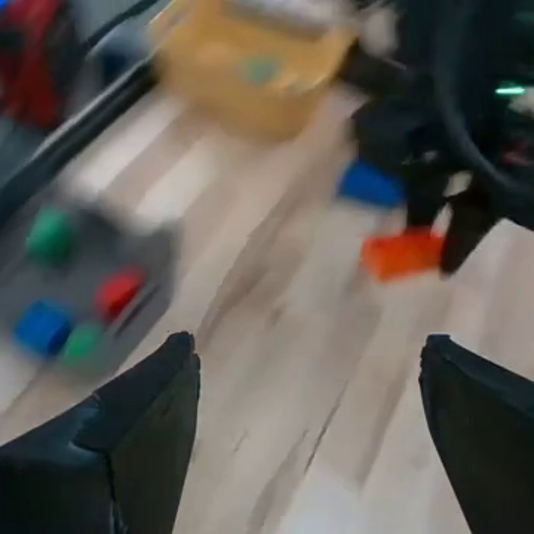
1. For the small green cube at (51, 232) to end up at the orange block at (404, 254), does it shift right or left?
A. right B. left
A
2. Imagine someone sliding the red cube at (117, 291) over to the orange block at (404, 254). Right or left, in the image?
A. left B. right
B
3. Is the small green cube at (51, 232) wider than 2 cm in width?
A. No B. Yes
B
